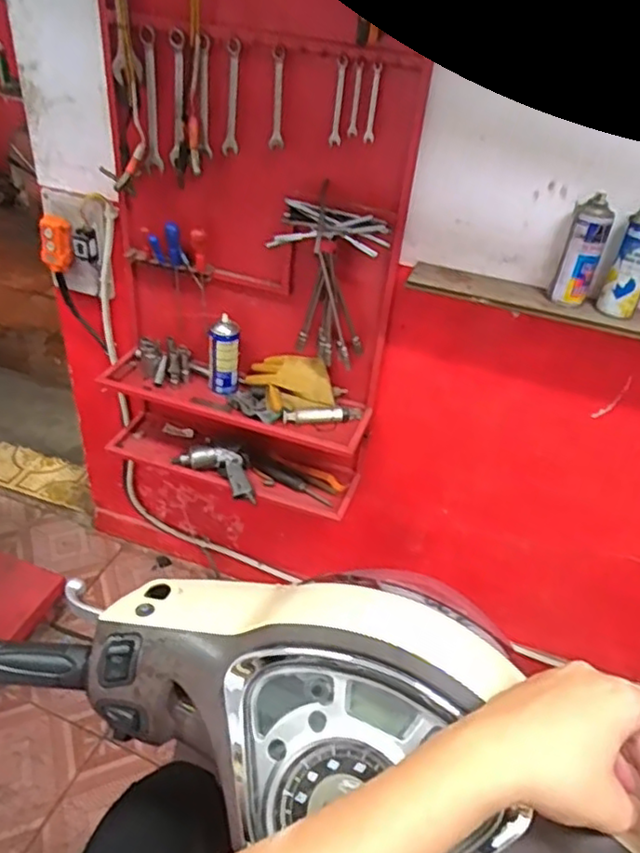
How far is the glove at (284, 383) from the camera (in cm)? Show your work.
Edge pixels: (245, 384), (329, 376)
Physical size across the view ≈ 18.1 cm
Apparent size = √((329 − 245)² + (384 − 376)²) = 84 px
Focal length ≈ 650 px
Distance from the camera = focal length × physical size / apparent size = 650 × 18.1 / 84 = 140.1 cm
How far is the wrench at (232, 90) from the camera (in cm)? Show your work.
Edge pixels: (233, 38), (230, 153)
Physical size across the view ≈ 20.0 cm
Apparent size = √((233 − 230)² + (153 − 38)²) = 115 px
Distance from the camera = focal length × physical size / apparent size = 650 × 20.0 / 115 = 113.0 cm
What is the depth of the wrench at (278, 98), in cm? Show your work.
Edge pixels: (278, 46), (276, 148)
Physical size across the view ≈ 17.2 cm
Apparent size = √((278 − 276)² + (148 − 46)²) = 102 px
Distance from the camera = focal length × physical size / apparent size = 650 × 17.2 / 102 = 109.6 cm
